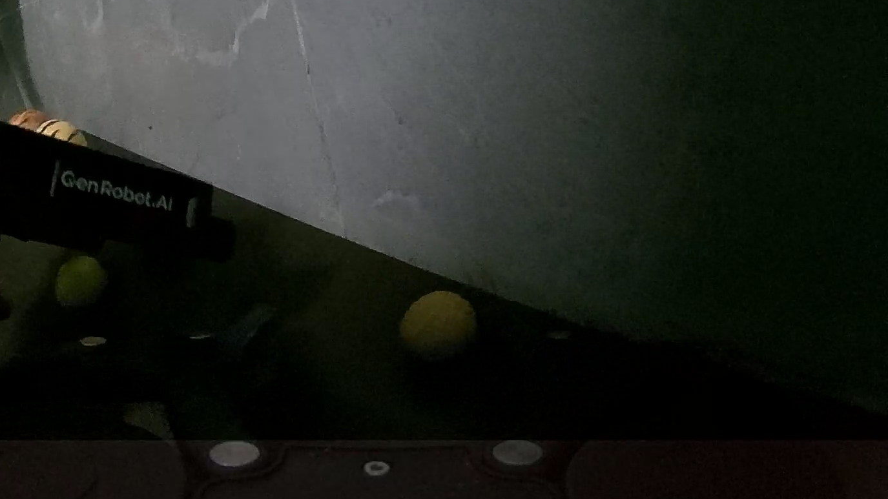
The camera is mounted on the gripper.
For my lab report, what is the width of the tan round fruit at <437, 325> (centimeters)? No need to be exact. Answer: 3cm.
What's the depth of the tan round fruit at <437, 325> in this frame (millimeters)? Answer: 149mm.
